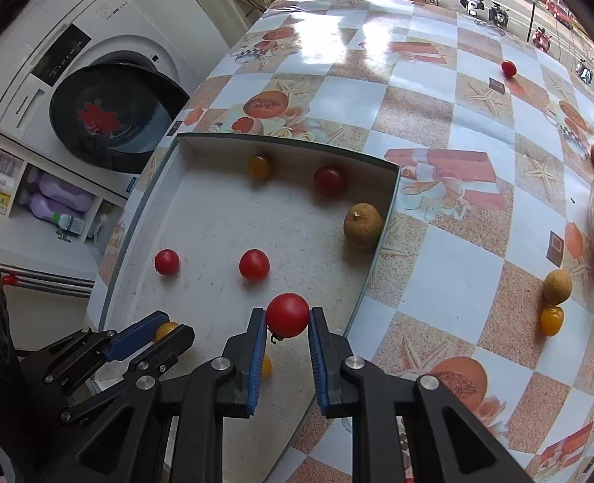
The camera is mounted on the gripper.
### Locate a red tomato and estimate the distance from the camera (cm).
(288, 315), 11 cm

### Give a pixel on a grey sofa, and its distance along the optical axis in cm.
I can't find the grey sofa in this picture.

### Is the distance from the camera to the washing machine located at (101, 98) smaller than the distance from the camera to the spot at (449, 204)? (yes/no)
no

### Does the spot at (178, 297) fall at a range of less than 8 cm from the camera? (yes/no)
no

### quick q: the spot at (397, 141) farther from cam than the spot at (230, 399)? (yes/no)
yes

